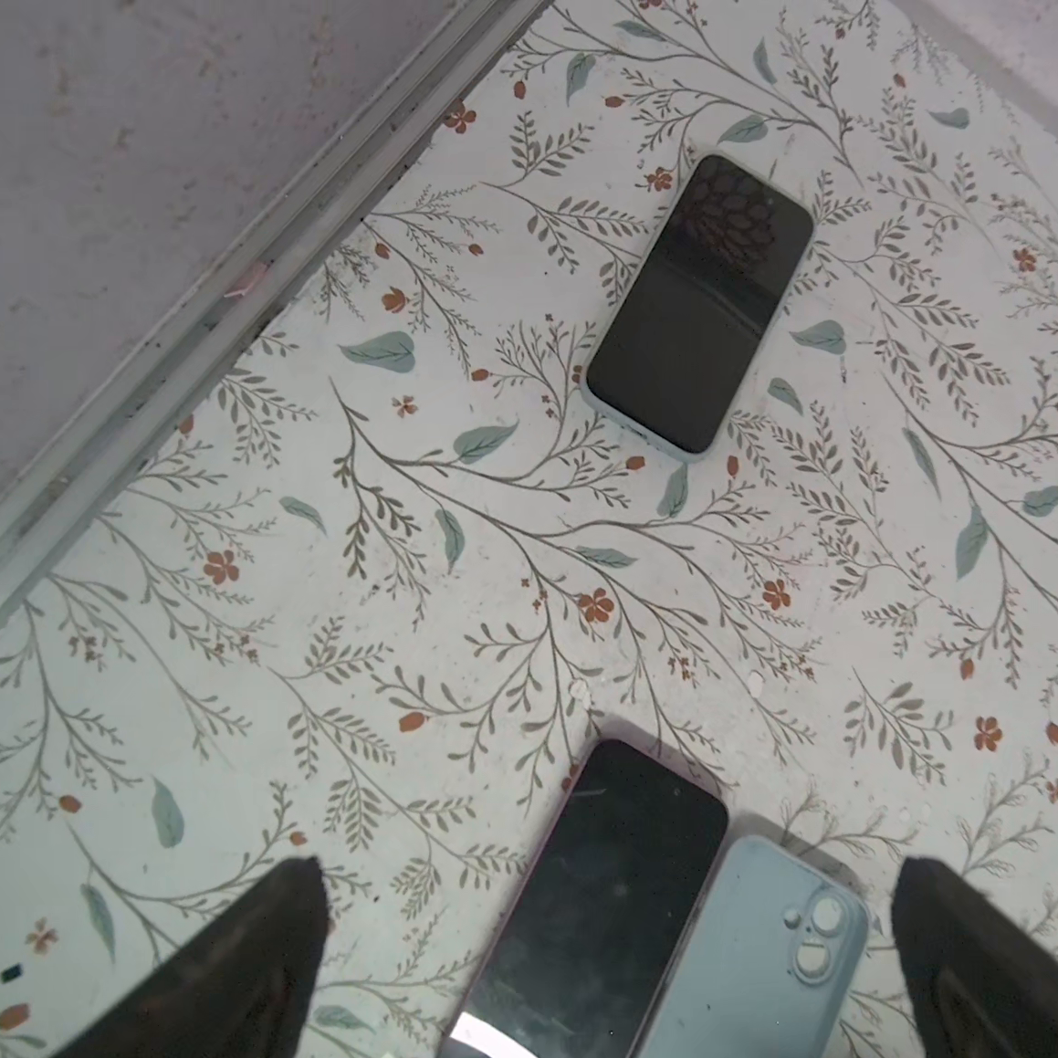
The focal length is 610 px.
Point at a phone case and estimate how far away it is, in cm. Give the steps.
Position in the image: (749, 1006)
Edges: (678, 959), (833, 1027)
Span in the image = √((833 - 678)² + (1027 - 959)²) = 169 px
True span ≈ 7.8 cm
Distance from the camera = focal length · true span / span in the image = 610 · 7.8 / 169 = 28.2 cm
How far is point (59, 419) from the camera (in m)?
0.307
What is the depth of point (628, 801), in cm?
26.9
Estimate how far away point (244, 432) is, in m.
0.276
